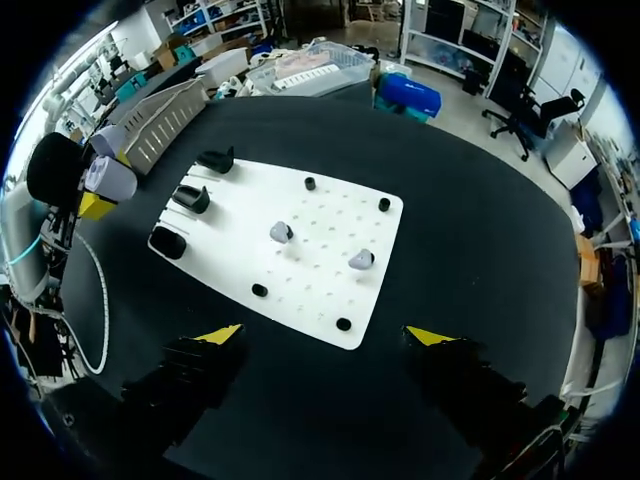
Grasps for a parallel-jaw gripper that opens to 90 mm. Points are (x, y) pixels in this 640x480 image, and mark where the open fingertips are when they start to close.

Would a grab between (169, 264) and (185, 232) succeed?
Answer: Yes

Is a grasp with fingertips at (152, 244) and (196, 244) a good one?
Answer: Yes

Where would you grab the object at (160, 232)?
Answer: [[163, 264], [181, 226]]

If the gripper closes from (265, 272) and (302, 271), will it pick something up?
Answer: No

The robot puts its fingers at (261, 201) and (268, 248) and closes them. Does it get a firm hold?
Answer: No

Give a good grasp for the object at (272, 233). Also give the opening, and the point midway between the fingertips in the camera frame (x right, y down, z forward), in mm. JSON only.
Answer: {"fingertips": [[267, 242], [303, 240]], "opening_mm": 35, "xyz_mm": [-37, -9, 194]}

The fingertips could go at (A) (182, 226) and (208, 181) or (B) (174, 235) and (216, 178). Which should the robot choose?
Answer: A

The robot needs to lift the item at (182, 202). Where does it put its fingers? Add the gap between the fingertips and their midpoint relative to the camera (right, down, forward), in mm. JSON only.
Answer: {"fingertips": [[185, 227], [207, 181]], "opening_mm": 67, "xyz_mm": [-158, -59, 222]}

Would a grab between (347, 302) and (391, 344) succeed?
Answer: No

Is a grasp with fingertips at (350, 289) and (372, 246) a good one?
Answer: Yes

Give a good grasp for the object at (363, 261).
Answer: [[347, 252], [372, 284]]

